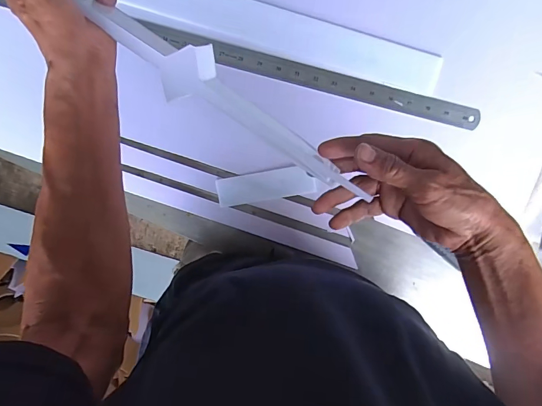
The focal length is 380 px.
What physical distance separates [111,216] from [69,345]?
0.347 feet

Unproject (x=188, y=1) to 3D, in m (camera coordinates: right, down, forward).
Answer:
(-0.110, -0.270, 0.511)

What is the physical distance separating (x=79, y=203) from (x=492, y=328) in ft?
1.189

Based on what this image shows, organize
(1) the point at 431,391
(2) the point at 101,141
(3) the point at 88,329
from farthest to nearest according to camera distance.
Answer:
(2) the point at 101,141 > (3) the point at 88,329 > (1) the point at 431,391

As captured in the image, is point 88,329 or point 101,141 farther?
point 101,141

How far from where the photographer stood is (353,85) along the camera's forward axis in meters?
0.500

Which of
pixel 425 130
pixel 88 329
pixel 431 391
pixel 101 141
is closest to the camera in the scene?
pixel 431 391

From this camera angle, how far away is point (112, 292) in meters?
0.314

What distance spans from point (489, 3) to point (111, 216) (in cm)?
52.0

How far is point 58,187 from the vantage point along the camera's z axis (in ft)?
1.004

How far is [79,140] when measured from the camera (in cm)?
31.2

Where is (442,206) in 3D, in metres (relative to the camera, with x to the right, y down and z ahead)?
(0.135, 0.003, 0.299)

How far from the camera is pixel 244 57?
0.497 m

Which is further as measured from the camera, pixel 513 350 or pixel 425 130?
pixel 425 130

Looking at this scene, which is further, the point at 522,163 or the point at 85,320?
the point at 522,163

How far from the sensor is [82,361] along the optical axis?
0.276 meters

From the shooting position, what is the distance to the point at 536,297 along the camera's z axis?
0.988 ft

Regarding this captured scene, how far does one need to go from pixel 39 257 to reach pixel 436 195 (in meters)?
0.318

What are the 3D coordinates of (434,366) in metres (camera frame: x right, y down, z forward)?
(0.128, 0.128, 0.295)

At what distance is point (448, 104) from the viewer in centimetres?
50.5

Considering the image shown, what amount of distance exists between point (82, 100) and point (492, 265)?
1.198 ft

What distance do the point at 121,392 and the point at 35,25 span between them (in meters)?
0.299

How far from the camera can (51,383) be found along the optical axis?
0.248 m
